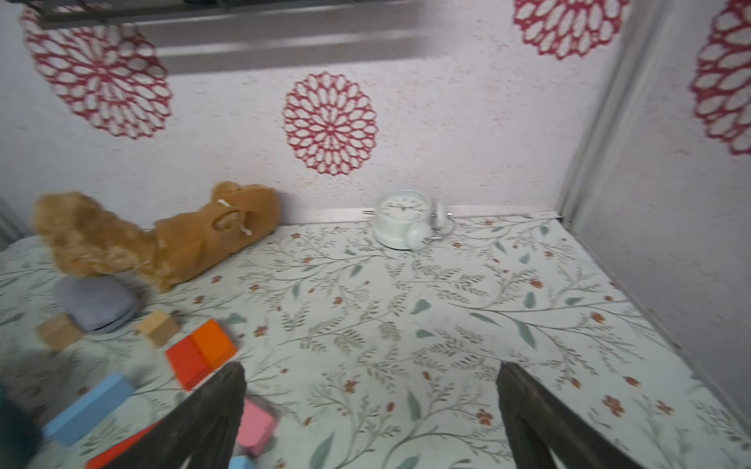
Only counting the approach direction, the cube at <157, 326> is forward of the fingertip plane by 7 in.
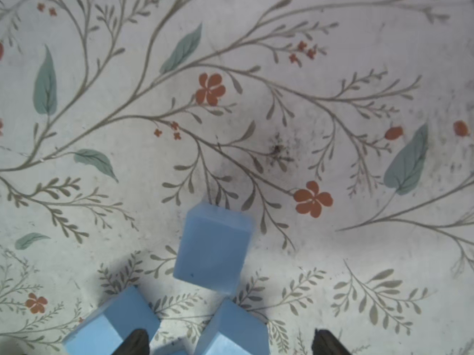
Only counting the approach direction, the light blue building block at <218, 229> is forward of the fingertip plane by 1 in.
